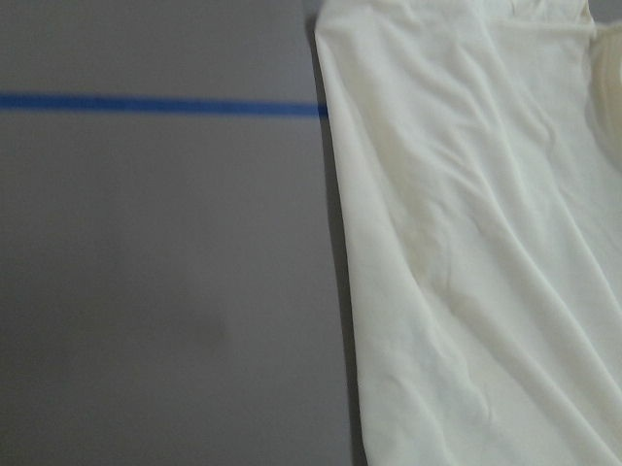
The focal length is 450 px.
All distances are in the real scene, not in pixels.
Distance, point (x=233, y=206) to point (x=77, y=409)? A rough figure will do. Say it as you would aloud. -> one hundred thirty millimetres
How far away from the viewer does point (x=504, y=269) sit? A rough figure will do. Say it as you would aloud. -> three hundred millimetres
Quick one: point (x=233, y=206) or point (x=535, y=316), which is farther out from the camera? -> point (x=535, y=316)
